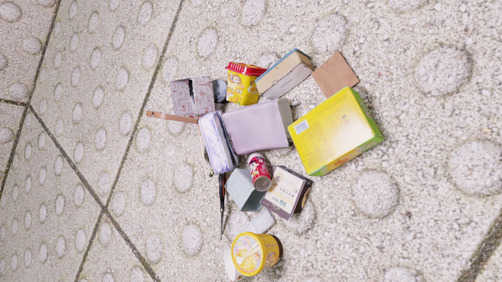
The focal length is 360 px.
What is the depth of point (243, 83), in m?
1.10
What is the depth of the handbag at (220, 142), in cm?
114.0
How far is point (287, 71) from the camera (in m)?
1.04
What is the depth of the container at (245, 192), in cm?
111.3
